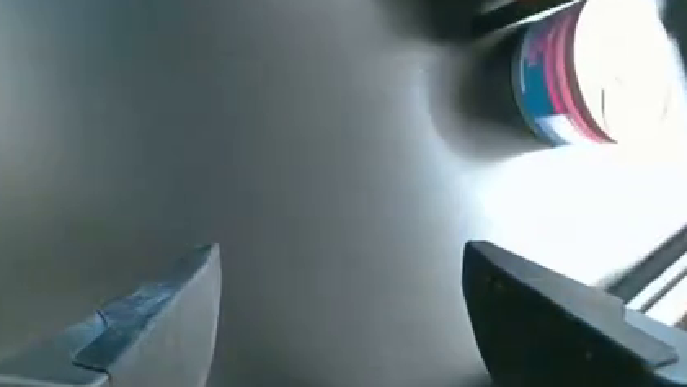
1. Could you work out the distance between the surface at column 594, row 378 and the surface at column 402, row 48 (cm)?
Roughly 22.1 cm in a straight line.
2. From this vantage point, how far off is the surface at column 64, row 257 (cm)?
I'd say 18.4 cm.
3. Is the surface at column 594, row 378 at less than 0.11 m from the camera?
yep
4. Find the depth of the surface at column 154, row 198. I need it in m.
About 0.201 m.
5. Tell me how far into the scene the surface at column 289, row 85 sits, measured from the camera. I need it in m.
Maybe 0.234 m.
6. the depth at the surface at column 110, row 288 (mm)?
192 mm or so.
